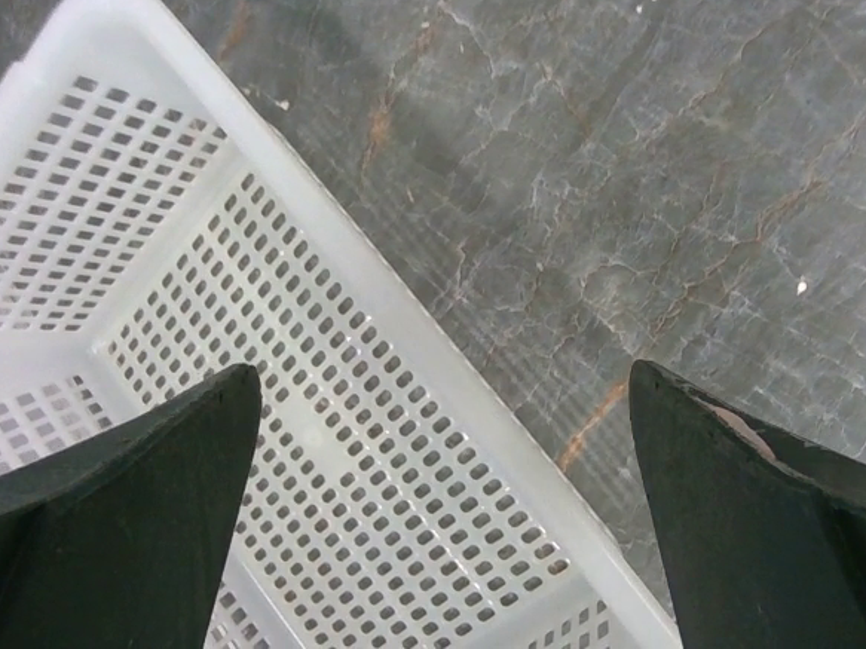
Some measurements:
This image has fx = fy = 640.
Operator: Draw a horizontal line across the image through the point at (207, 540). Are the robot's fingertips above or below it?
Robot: In the image, the robot's fingertips are above the point at (207, 540).
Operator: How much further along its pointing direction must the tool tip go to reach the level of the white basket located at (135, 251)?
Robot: It's 16.3 cm.
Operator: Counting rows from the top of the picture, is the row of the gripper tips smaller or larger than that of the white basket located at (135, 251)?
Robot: The row number is larger for the gripper tips.
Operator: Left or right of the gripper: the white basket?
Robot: Hmm, left.
